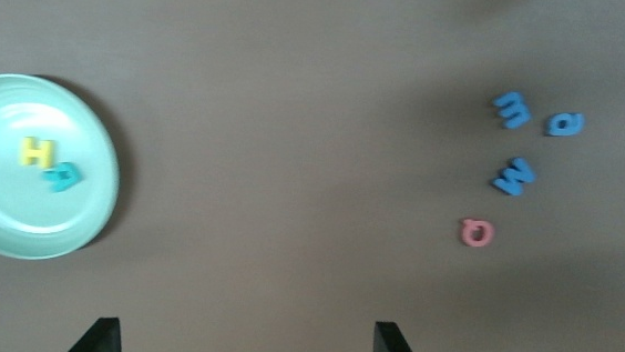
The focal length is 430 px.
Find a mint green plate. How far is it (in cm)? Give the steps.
Position in the image: (3, 203)
Opposite edges: (21, 74), (21, 258)
Span in the image = 258 - 74 = 184 px
Actual span: about 19.8 cm
Depth = focal length * actual span / span in the image = 430 * 19.8 / 184 = 46.3 cm
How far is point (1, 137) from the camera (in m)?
0.462
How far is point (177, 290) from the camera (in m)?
0.507
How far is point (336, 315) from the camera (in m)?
0.515
